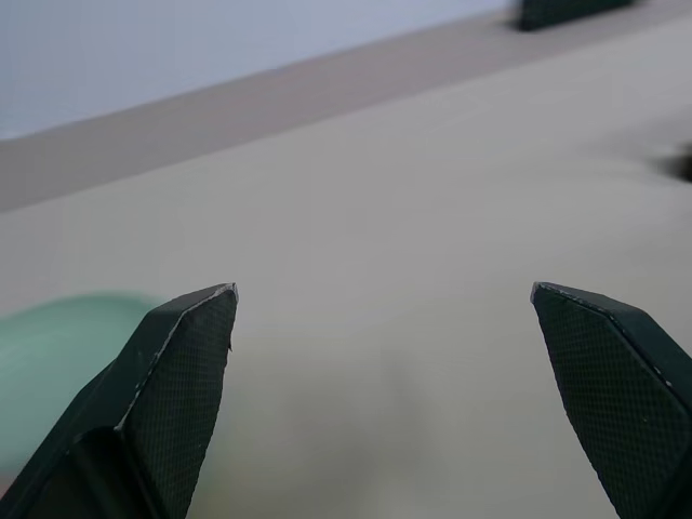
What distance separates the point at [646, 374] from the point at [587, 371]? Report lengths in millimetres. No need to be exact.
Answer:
Approximately 16 mm.
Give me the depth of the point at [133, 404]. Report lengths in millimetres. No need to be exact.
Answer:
Approximately 58 mm.
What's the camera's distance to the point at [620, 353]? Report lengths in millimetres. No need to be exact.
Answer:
Approximately 69 mm.
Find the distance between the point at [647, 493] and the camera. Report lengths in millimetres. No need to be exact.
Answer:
Approximately 64 mm.
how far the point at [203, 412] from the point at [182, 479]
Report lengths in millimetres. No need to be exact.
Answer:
Approximately 12 mm.
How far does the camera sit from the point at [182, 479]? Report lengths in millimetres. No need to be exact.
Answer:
Approximately 69 mm.
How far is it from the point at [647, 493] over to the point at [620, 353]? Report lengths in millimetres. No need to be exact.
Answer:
Approximately 21 mm.
